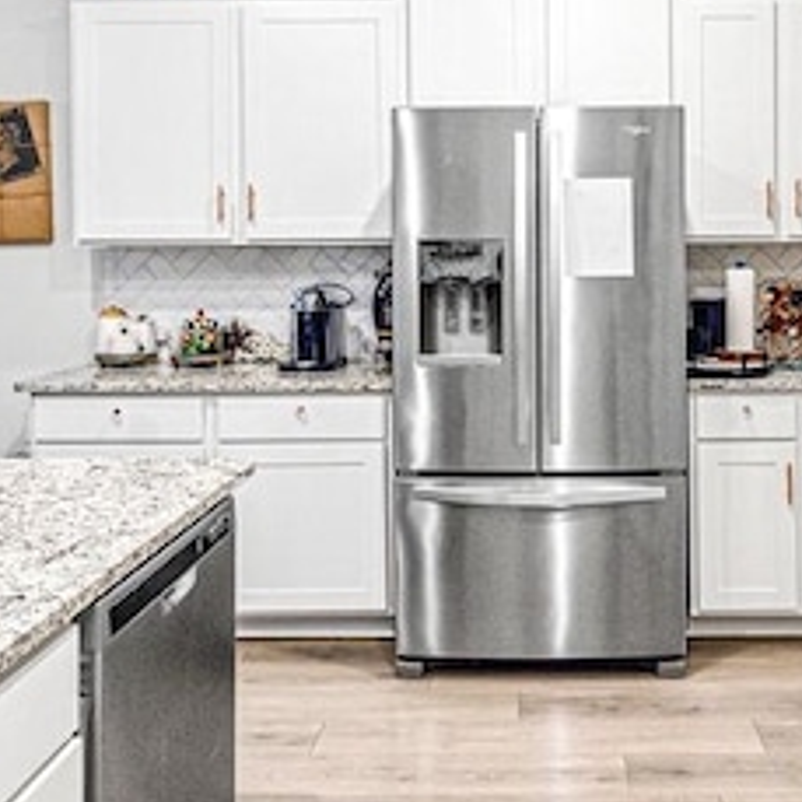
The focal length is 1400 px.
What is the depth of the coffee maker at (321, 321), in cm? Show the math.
Edge pixels: (322, 281), (322, 371)
True size: about 31.9 cm
Apparent size = 371 - 281 = 90 px
Distance from the camera = focal length * true size / apparent size = 1400 * 31.9 / 90 = 496.2 cm
